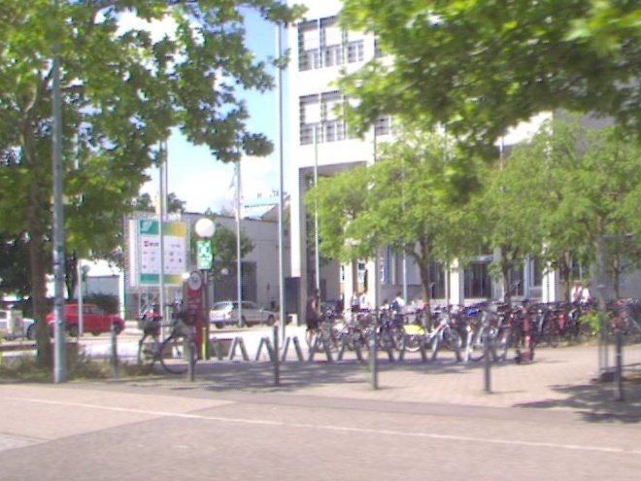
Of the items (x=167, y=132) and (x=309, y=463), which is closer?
(x=309, y=463)

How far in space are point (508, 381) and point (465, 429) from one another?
411 cm

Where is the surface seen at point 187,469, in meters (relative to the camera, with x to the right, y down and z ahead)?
(-1.04, 1.75, 7.59)

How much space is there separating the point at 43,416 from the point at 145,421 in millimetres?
1255

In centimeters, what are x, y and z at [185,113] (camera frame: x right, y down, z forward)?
(-242, -221, 1794)

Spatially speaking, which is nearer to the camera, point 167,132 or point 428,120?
point 428,120

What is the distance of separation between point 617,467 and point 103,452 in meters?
4.45

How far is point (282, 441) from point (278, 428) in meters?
0.74

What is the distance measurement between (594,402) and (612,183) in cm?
1839

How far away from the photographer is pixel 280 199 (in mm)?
30989

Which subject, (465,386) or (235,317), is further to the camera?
(235,317)

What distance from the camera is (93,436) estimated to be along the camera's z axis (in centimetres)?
950

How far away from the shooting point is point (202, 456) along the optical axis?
321 inches

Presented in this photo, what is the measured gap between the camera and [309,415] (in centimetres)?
1034

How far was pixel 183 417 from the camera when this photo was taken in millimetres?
10459

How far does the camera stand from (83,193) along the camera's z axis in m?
17.6

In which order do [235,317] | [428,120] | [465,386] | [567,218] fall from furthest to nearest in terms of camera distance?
1. [235,317]
2. [567,218]
3. [465,386]
4. [428,120]

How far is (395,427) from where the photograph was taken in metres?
9.29

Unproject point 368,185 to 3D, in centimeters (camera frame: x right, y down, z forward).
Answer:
(141, -150, 2701)

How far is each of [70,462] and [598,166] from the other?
1932cm

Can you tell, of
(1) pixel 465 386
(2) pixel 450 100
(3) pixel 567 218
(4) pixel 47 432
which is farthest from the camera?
(3) pixel 567 218

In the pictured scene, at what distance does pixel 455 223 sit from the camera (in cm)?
2783

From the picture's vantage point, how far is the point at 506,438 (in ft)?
27.6
